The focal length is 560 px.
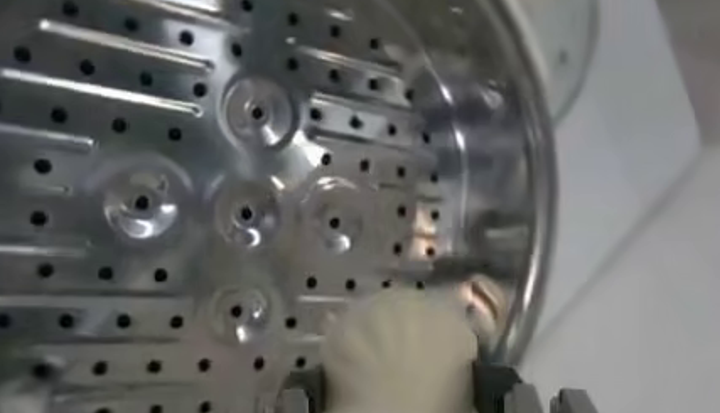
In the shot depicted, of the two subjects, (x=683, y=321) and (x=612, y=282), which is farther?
(x=612, y=282)

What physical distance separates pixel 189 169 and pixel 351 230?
94 mm

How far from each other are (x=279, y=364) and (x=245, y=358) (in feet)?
0.065

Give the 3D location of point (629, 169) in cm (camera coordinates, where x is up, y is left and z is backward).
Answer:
(4.3, -31.8, -64.9)

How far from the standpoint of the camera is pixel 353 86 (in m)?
0.317

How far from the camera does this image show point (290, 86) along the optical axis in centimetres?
29.8

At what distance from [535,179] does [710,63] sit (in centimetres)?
62.2

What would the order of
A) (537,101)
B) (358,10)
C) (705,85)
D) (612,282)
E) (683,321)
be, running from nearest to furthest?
(537,101), (358,10), (683,321), (612,282), (705,85)

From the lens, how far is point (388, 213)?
0.327 metres

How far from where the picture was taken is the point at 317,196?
0.306m

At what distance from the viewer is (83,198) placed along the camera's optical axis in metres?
0.253

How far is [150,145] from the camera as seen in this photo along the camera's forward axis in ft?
0.874

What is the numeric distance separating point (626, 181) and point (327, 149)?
1.550ft

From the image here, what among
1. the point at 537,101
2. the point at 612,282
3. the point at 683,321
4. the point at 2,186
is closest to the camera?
the point at 2,186

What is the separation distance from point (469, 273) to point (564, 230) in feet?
1.000

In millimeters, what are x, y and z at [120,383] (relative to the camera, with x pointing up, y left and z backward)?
(-86, 116, -266)

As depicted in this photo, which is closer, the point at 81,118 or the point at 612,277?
the point at 81,118

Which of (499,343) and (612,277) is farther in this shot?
(612,277)

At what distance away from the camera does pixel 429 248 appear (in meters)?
0.343

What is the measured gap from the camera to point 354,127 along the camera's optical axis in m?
0.318

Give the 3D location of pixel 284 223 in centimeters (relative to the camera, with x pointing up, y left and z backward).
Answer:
(-0.9, 4.0, -29.8)

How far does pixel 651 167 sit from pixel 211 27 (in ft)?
1.892

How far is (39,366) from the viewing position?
249 millimetres
